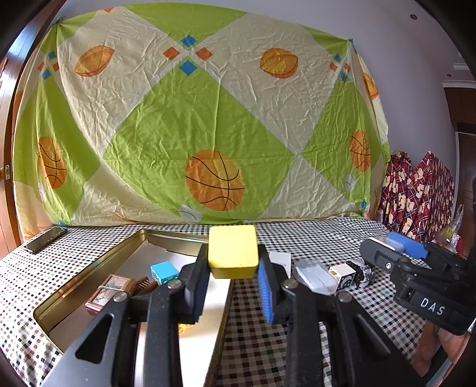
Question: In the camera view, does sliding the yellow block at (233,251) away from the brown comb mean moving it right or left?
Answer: right

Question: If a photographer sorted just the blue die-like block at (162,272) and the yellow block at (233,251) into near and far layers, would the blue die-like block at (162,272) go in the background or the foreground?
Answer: the background

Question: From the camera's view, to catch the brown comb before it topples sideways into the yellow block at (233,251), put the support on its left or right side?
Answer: right

